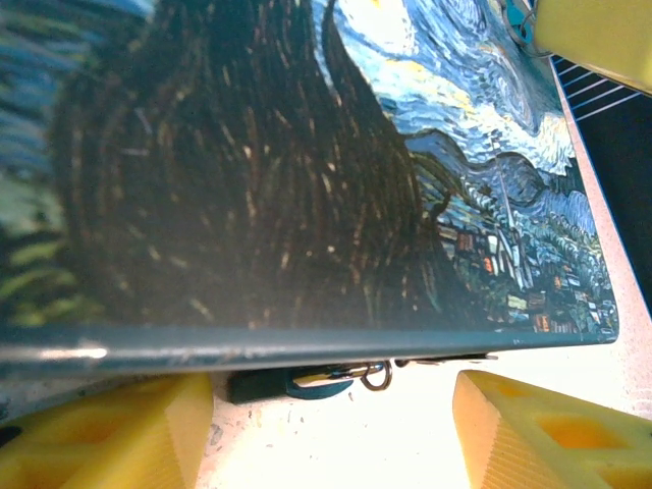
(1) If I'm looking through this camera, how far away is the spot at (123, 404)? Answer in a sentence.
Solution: The camera sees the spot at (123, 404) at a depth of 72 millimetres.
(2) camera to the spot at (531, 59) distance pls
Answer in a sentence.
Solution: Measured from the camera, the spot at (531, 59) is 133 millimetres away.
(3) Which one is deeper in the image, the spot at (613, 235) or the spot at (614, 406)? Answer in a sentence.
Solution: Of the spot at (614, 406) and the spot at (613, 235), the one farther from the camera is the spot at (613, 235).
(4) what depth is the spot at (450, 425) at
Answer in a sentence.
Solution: The z-distance from the camera to the spot at (450, 425) is 174 millimetres.
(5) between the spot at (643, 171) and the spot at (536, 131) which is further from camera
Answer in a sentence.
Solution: Of the spot at (643, 171) and the spot at (536, 131), the one with the larger depth is the spot at (643, 171).
